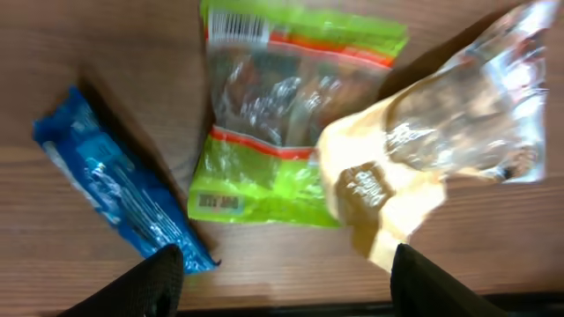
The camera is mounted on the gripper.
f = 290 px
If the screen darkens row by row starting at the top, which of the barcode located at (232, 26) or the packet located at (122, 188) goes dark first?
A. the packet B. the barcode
B. the barcode
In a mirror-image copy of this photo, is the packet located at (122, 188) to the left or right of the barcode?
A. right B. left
A. right
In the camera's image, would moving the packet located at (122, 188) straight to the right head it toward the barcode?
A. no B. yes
B. yes
